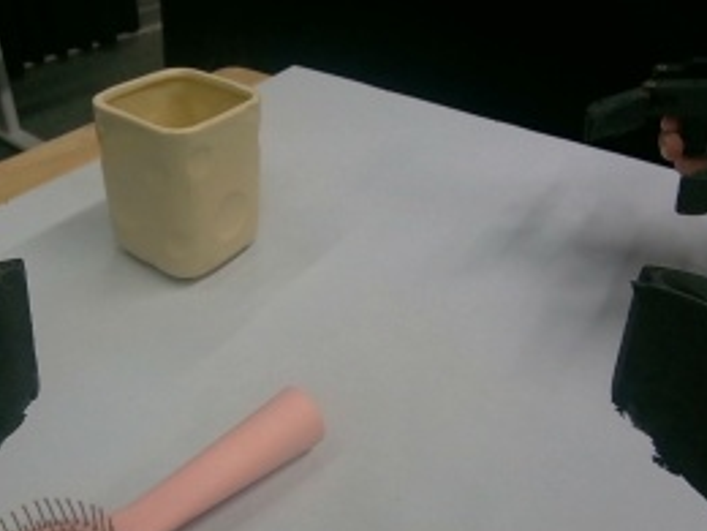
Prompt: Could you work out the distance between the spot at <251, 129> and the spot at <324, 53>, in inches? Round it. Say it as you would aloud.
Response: twenty-six inches

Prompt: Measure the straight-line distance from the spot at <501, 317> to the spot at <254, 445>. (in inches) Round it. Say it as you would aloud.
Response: eight inches

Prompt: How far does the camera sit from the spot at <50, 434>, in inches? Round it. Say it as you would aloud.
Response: eleven inches

